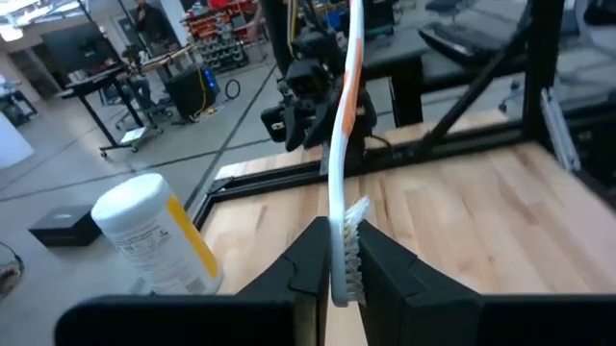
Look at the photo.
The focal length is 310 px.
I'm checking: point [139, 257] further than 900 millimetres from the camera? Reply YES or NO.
NO

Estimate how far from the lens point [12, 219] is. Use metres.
About 3.154 metres

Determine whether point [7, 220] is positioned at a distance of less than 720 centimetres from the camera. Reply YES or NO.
YES

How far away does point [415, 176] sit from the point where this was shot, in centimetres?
About 64.2 centimetres

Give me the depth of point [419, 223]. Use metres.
About 0.533 metres

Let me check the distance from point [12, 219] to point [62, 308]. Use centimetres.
About 201.2 centimetres

